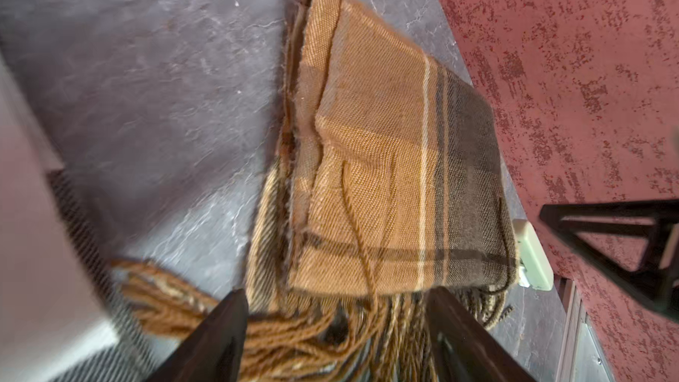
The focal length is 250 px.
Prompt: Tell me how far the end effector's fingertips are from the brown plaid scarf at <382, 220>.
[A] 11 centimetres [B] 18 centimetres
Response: A

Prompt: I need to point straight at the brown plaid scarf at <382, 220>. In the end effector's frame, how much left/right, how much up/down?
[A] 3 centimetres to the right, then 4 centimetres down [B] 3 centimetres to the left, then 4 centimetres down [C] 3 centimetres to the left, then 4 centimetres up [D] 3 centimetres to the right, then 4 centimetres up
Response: A

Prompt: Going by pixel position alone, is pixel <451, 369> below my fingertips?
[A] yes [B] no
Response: A

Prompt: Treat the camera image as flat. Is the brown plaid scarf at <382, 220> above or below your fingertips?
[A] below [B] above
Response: B

